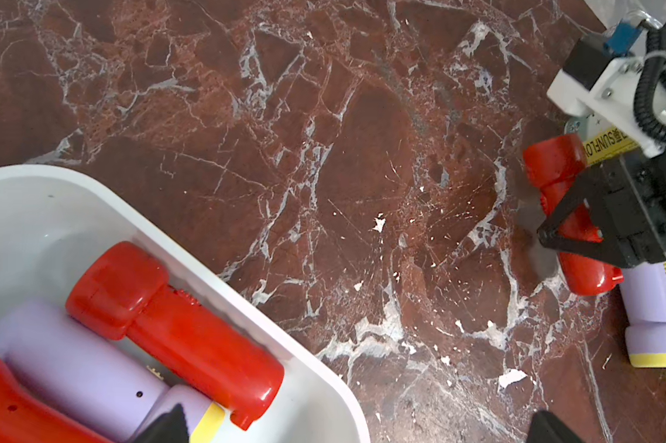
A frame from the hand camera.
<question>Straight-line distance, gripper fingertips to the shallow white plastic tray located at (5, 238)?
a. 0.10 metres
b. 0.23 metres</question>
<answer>b</answer>
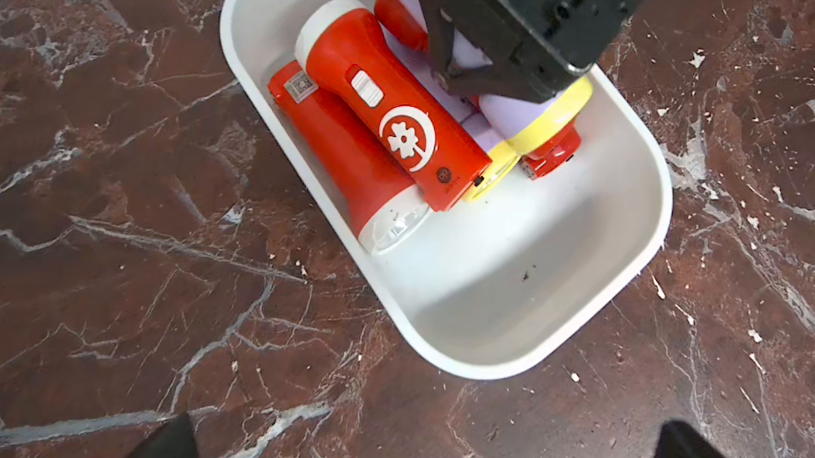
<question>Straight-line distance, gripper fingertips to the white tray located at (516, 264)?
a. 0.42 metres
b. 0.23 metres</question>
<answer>b</answer>
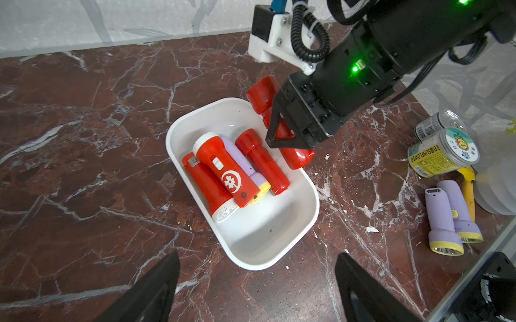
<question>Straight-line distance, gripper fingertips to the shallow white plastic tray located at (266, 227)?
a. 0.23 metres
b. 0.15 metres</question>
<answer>a</answer>
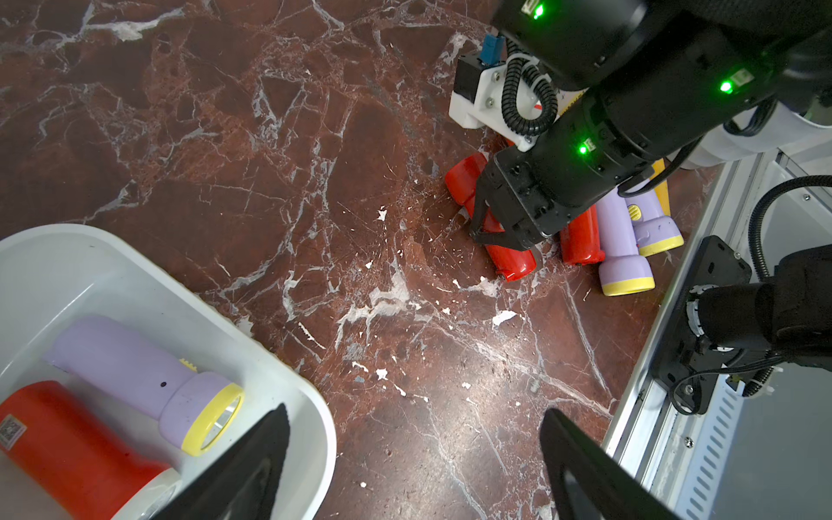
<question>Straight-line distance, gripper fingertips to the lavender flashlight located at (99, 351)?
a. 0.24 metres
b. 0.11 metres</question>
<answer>a</answer>
